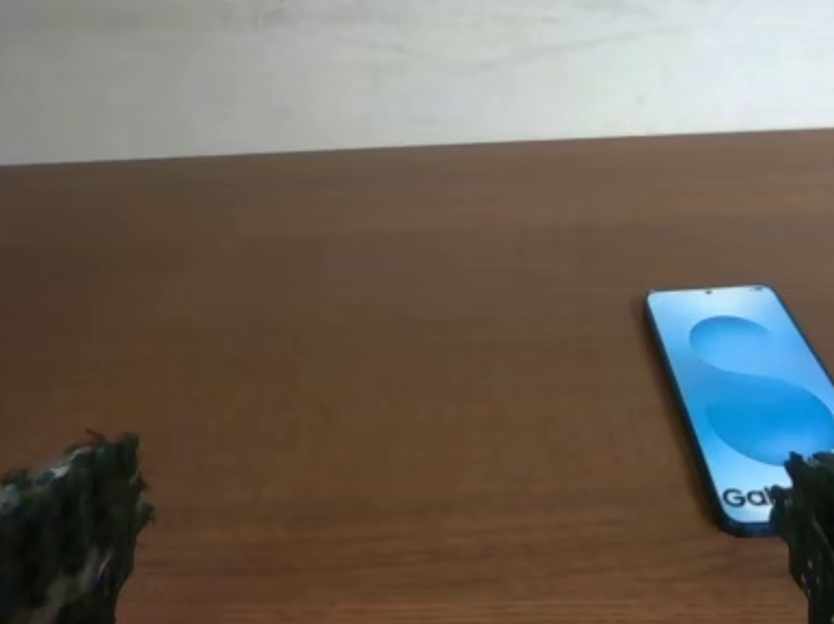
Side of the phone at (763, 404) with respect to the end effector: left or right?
Right for the phone at (763, 404).

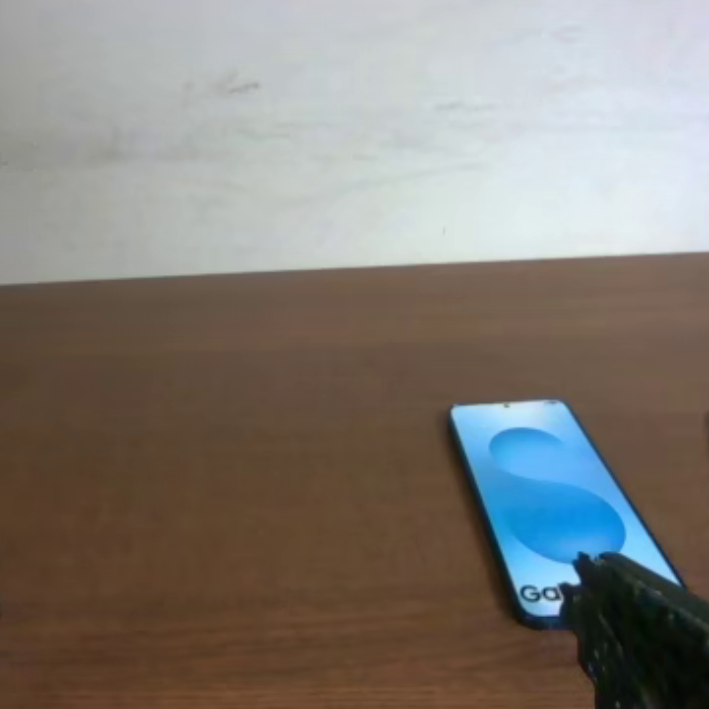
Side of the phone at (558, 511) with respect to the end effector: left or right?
Right for the phone at (558, 511).

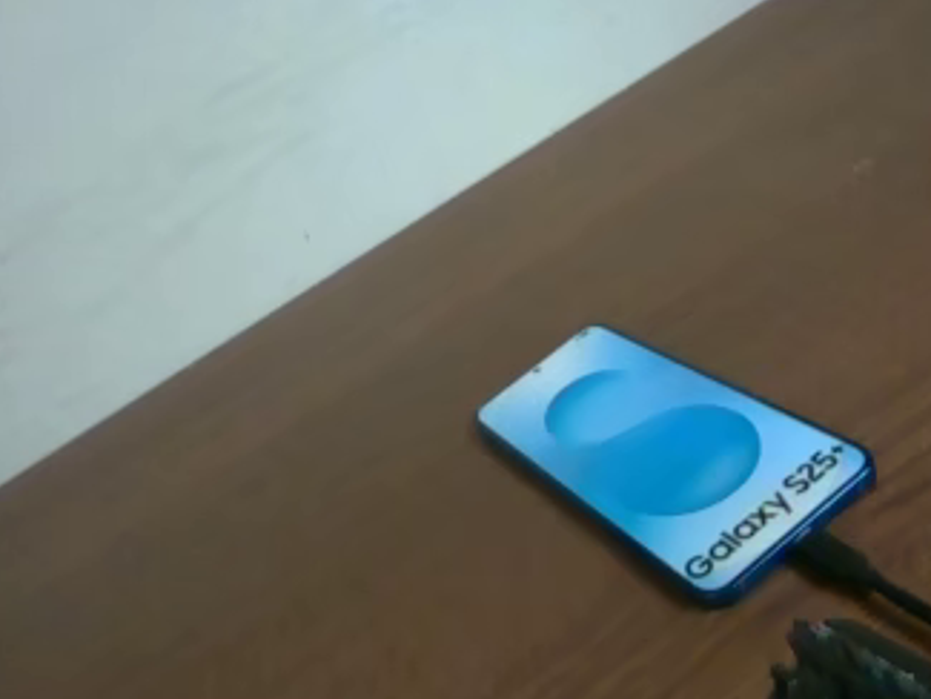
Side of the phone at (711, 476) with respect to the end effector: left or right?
Right for the phone at (711, 476).

